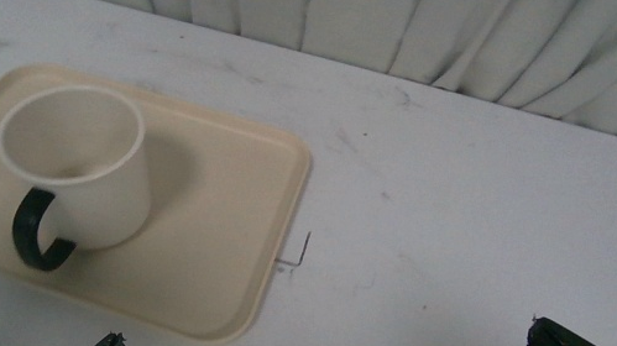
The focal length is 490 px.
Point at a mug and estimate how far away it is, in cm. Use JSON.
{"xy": [72, 140], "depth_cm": 37.3}
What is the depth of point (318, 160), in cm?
45.8
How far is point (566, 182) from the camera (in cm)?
48.1
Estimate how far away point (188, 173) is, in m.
0.428
